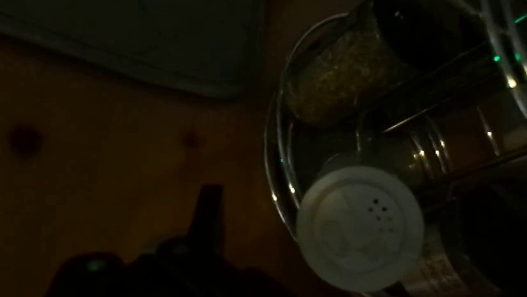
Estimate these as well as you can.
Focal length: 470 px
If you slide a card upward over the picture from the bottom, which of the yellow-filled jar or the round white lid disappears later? the yellow-filled jar
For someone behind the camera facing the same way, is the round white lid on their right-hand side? yes
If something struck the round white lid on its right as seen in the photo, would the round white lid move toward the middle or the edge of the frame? the middle
